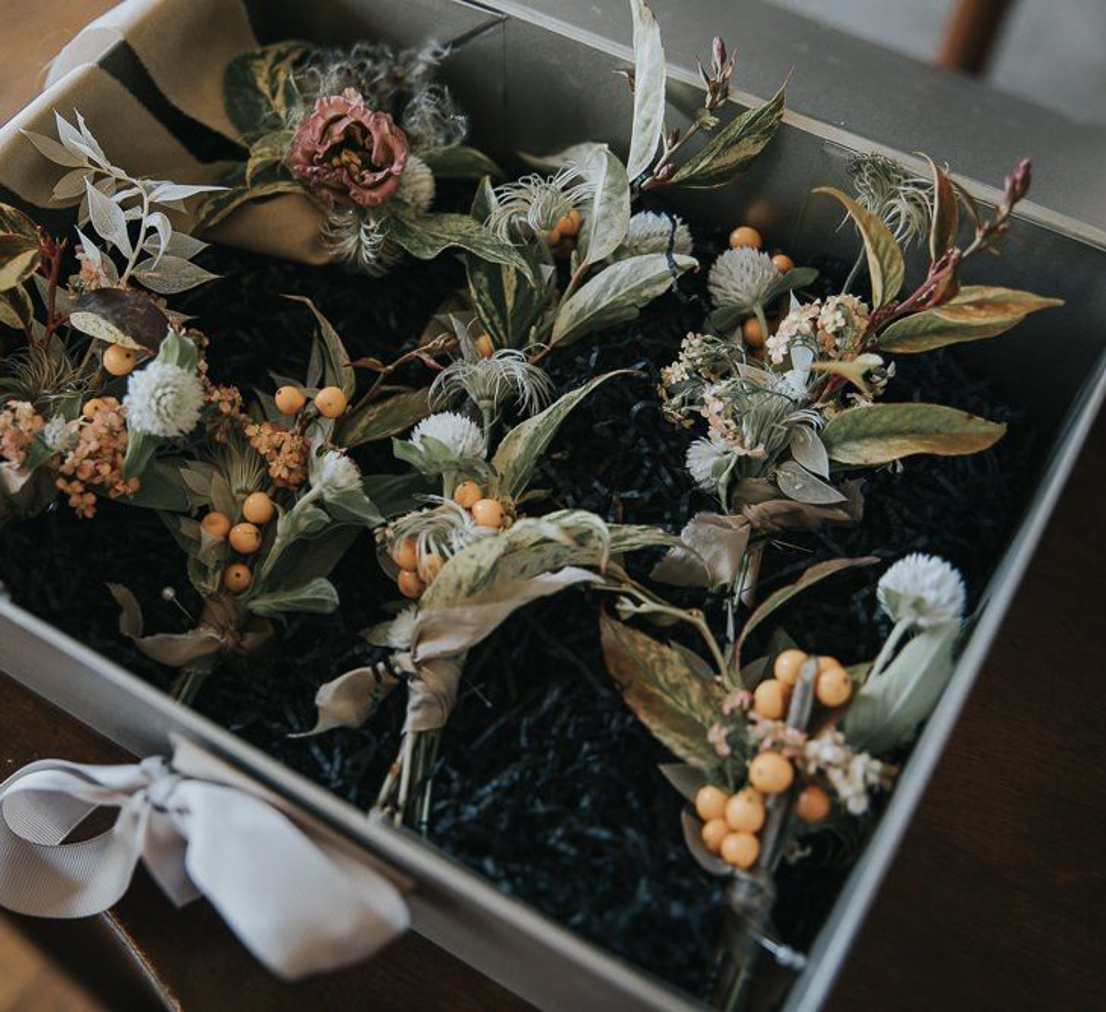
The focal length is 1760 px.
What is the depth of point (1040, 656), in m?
0.56
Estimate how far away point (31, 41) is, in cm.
65.1
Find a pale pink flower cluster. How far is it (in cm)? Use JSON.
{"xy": [97, 458], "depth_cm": 51.0}
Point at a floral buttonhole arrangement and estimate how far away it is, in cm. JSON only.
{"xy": [355, 150], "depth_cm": 56.5}
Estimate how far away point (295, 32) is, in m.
0.64
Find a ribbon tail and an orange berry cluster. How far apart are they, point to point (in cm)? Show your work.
Ribbon tail: at (284, 885), depth ≈ 43.2 cm
Orange berry cluster: at (769, 765), depth ≈ 45.5 cm
Gap in the image plane ≈ 12.5 cm
Depth gap = 45.5 − 43.2 = 2.3 cm
Distance = √(gap in the image plane² + depth gap²) = √(12.5² + 2.3²) = 12.7 cm
